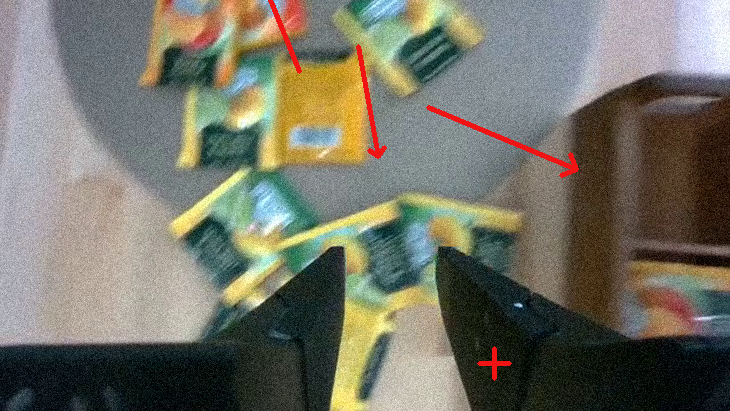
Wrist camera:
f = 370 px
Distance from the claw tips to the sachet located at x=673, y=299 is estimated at 19.8 cm.
